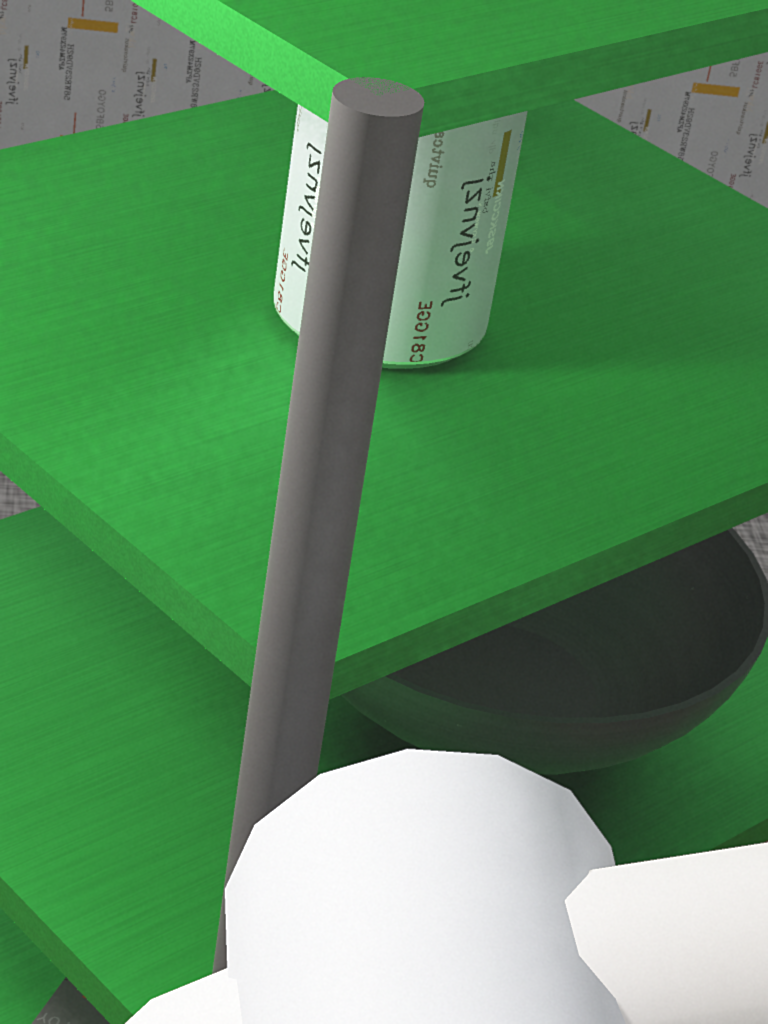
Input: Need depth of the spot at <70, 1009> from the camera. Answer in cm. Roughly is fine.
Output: roughly 96 cm
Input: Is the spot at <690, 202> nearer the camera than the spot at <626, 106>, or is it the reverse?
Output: the spot at <690, 202>
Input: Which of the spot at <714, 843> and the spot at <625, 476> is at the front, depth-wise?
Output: the spot at <625, 476>
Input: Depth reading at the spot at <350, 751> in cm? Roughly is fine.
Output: roughly 89 cm
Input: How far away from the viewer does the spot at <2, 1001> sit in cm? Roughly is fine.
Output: roughly 99 cm
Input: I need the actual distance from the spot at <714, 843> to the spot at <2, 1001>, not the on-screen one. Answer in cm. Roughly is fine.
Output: roughly 32 cm
